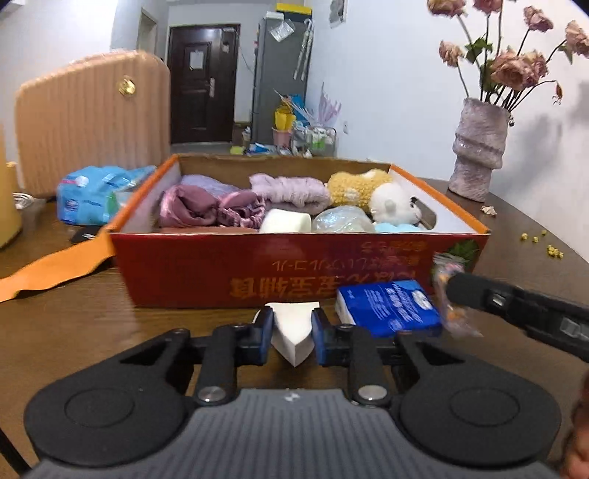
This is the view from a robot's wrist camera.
Calculate the distance from the lilac fluffy headband at x=291, y=190 to the red cardboard box at x=258, y=265. (Unit: cm) A rough figure will do. Spell it out.
Answer: seventeen centimetres
Any idea how far the point at x=229, y=305 is from the blue tissue pack at x=388, y=308 (cm)? A rough figure will do. Spell it out.
Answer: twelve centimetres
How far is the white round sponge at x=285, y=221 to the mauve satin cloth at x=206, y=208 (cm)? A rough figure will do. Spell it out.
Answer: nine centimetres
checking depth order, the white wedge-shaped foam sponge at x=293, y=332 or the point at x=332, y=135 nearer the camera?
Answer: the white wedge-shaped foam sponge at x=293, y=332
If you measured from the camera, would the mauve satin cloth at x=206, y=208 or the white round sponge at x=285, y=221 be closer?
Answer: the white round sponge
Tell me which of the point at x=199, y=212 and the lilac fluffy headband at x=291, y=190 sits nearer to the lens.
Answer: the point at x=199, y=212
Along the camera's depth axis, how much farther is the light blue plastic package at x=96, y=193 than the blue tissue pack at x=388, y=308 (cm)? A rough figure will do. Spell it out.
Answer: nine centimetres
checking depth order, the point at x=303, y=385 or the point at x=229, y=305 nearer the camera?
Answer: the point at x=303, y=385
